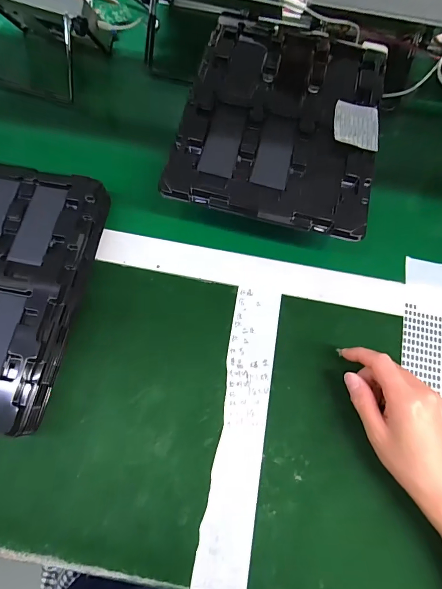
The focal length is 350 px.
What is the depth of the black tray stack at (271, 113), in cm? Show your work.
Endpoints: (188, 97), (379, 143)
Actual span ≈ 22.7 cm
Span in pixels = √((379 − 188)² + (143 − 97)²) = 196 px
Depth = focal length × actual span / span in pixels = 350 × 22.7 / 196 = 40.5 cm
